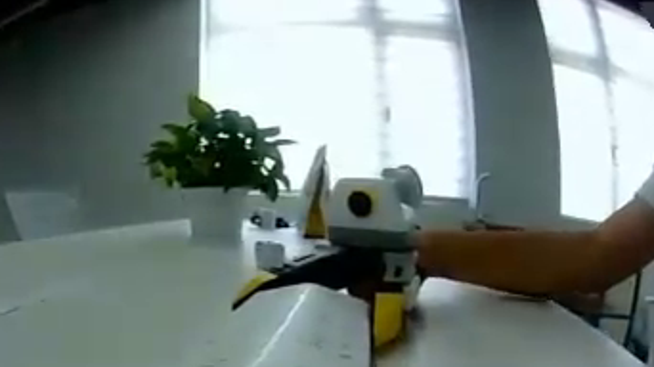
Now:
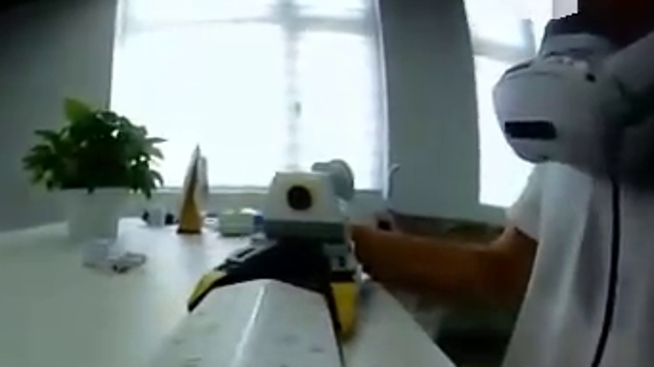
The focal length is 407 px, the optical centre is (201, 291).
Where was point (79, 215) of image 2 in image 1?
[199, 213]
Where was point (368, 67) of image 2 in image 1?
[453, 74]
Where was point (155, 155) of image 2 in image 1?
[279, 157]
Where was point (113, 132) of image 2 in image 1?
[239, 132]
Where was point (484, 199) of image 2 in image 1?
[565, 210]
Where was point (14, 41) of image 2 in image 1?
[95, 39]
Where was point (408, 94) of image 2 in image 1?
[493, 102]
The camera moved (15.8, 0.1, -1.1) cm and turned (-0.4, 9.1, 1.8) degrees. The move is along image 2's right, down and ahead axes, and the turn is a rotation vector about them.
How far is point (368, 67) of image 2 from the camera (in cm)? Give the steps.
In image 1: (453, 74)
Lens distortion: too large to triangulate
Depth by eye ≈ 213.7 cm
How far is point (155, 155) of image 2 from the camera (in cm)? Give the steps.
In image 1: (279, 157)
Lens distortion: too large to triangulate
Depth by eye ≈ 107.2 cm
